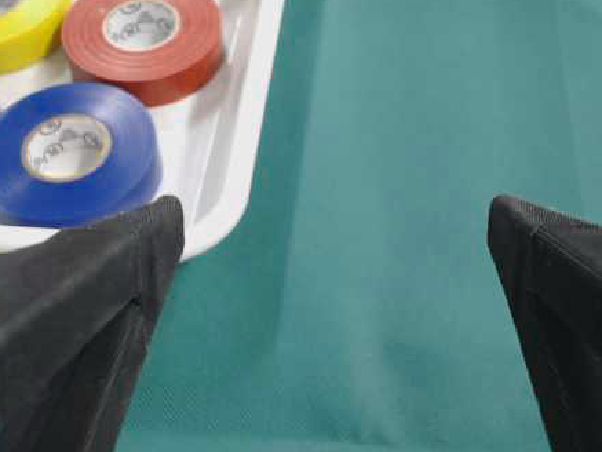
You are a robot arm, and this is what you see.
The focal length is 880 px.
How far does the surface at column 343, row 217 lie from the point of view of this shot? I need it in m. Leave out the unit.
0.368
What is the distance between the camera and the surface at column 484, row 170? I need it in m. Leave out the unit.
0.381
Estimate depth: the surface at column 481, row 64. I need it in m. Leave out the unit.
0.420
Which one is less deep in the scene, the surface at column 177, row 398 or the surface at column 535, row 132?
surface at column 177, row 398
